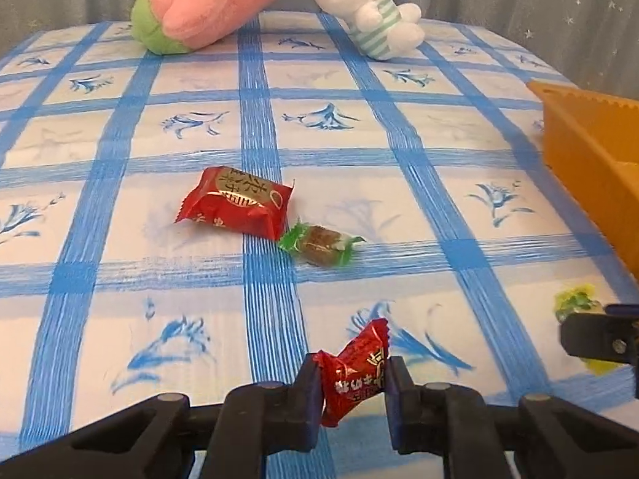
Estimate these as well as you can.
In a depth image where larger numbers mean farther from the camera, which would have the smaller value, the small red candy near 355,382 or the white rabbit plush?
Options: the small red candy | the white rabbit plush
the small red candy
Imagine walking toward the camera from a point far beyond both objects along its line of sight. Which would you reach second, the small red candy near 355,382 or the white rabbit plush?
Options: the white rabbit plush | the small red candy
the small red candy
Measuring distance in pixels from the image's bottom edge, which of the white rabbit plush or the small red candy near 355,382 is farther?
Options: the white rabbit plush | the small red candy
the white rabbit plush
